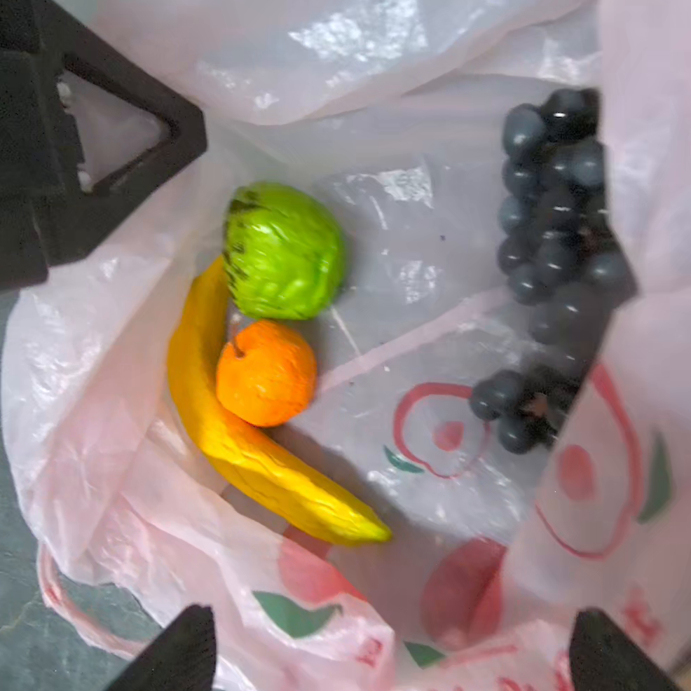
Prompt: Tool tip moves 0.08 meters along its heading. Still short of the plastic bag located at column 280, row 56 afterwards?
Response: Yes

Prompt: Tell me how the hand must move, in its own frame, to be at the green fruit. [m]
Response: Head 0.050 meters to the left, 0.033 meters up and 0.168 meters forward.

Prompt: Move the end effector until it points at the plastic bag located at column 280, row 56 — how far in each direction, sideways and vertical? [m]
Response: Jog 0.039 meters to the left and 0.103 meters up.

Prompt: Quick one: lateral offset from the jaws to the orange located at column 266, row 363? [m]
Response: 0.060 meters to the left to line up with the orange located at column 266, row 363.

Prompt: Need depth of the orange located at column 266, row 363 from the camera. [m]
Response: It's roughly 0.231 meters from the lens.

